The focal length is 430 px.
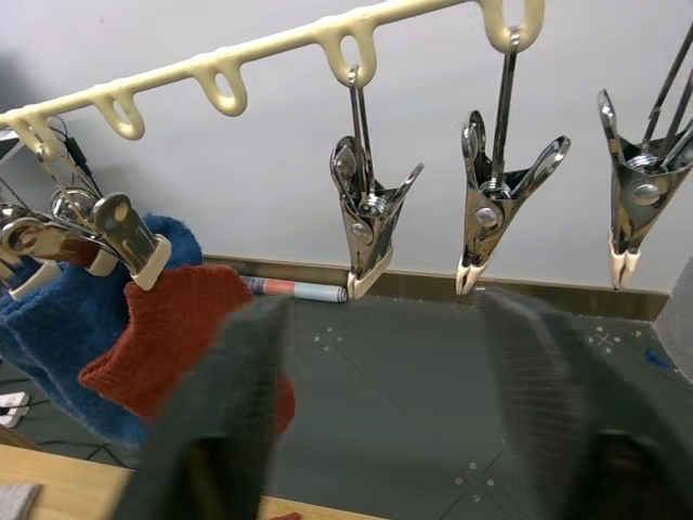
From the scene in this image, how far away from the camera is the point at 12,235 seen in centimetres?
16.7

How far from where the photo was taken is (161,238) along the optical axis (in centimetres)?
18.5

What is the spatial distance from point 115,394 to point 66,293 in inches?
2.01

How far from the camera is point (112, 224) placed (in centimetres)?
15.9

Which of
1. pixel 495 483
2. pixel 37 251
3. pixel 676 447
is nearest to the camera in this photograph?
pixel 676 447

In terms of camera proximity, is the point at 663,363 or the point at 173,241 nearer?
the point at 173,241

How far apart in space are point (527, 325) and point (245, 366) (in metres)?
0.05

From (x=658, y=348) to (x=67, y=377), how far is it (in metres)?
1.20

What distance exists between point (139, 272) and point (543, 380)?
158 mm

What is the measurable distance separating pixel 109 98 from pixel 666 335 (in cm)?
120.1

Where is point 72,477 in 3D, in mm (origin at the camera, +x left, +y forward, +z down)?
(202, 303, 158)

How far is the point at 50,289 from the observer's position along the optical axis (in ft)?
0.60

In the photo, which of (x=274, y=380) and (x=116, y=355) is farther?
(x=116, y=355)

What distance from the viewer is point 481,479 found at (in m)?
0.82

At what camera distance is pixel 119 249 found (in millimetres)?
165

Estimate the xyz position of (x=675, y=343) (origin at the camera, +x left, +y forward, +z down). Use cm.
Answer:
(-74.9, 96.1, 19.3)

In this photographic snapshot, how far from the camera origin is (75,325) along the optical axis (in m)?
0.19

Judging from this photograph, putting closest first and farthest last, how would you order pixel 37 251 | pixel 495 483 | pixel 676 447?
1. pixel 676 447
2. pixel 37 251
3. pixel 495 483

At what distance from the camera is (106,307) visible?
0.20m

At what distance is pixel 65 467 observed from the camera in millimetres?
309

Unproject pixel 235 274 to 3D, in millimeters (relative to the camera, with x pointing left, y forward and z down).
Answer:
(59, 219, 8)

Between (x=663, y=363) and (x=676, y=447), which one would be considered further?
(x=663, y=363)
